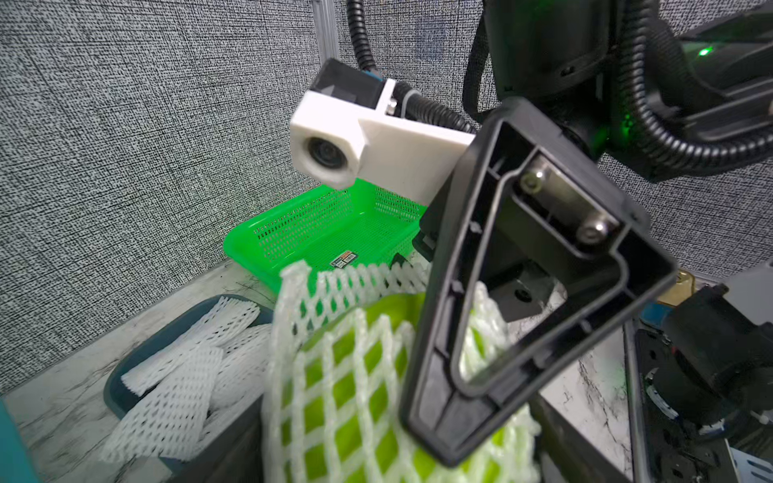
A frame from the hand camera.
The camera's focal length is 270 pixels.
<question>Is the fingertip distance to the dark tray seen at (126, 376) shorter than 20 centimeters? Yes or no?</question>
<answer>No.</answer>
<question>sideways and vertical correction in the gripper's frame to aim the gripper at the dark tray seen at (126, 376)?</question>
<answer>27.9 centimeters to the left / 15.0 centimeters down.</answer>
